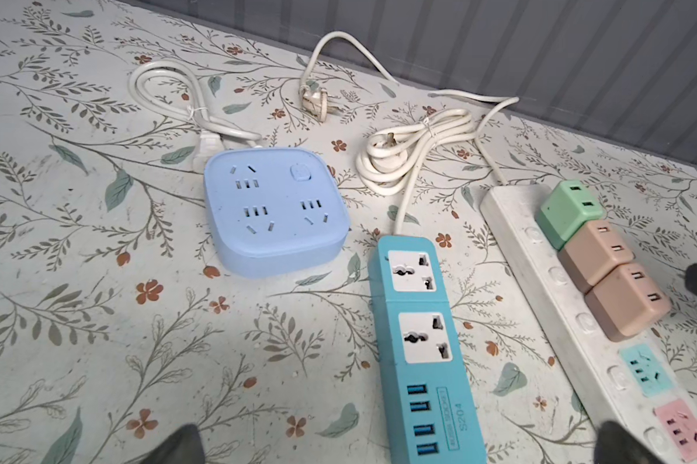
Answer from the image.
The sideways direction that takes the gripper away from the green seated plug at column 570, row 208 is left.
The teal power strip is placed, relative to the green seated plug, to the left in this shot.
Judged by distance to the camera, the teal power strip versus the green seated plug is closer.
In image terms, the vertical direction the green seated plug must move to reach the teal power strip is down.
